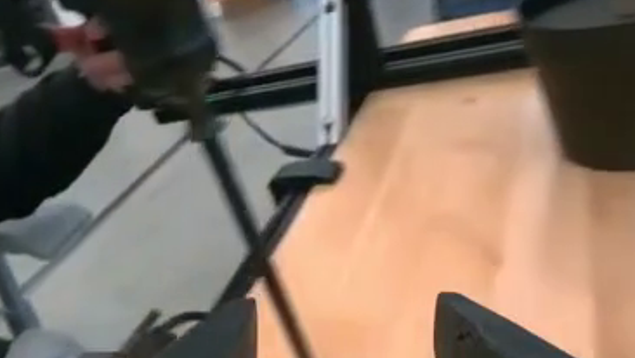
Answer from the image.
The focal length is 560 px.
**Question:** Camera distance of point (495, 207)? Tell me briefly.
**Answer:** Relative to the camera, point (495, 207) sits at a depth of 35.8cm.

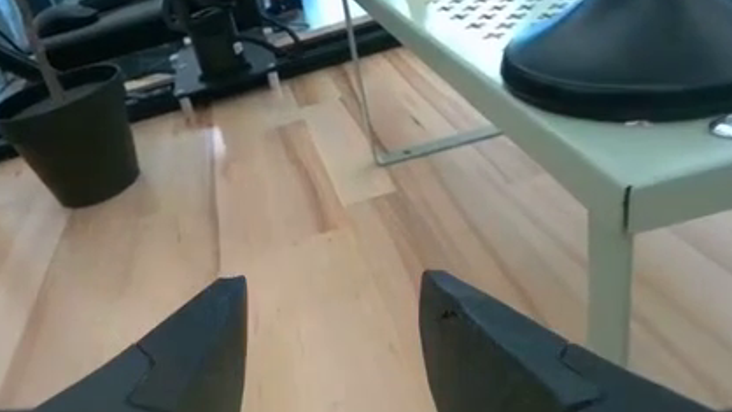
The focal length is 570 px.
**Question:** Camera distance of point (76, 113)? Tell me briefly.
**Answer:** Relative to the camera, point (76, 113) sits at a depth of 42.9cm.

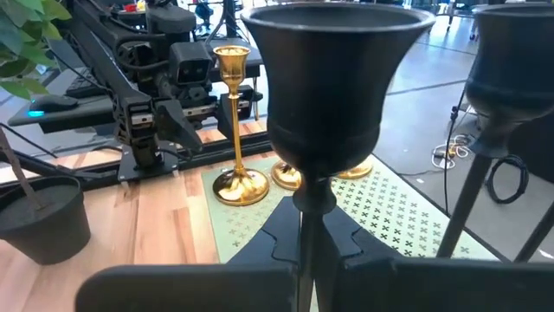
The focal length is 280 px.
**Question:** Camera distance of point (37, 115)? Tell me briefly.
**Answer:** Relative to the camera, point (37, 115) sits at a depth of 77.9cm.

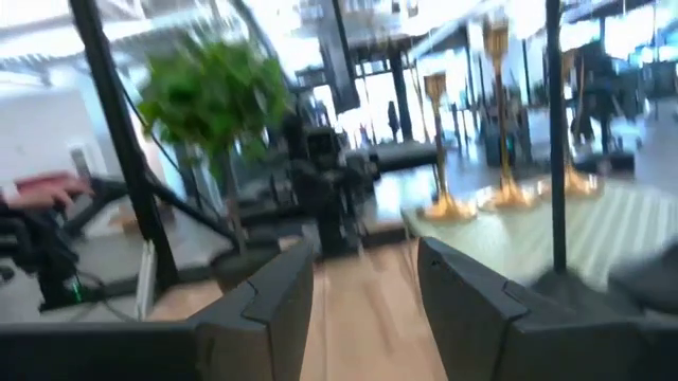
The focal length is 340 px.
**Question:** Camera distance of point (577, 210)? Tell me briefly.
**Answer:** Relative to the camera, point (577, 210) sits at a depth of 33.7cm.

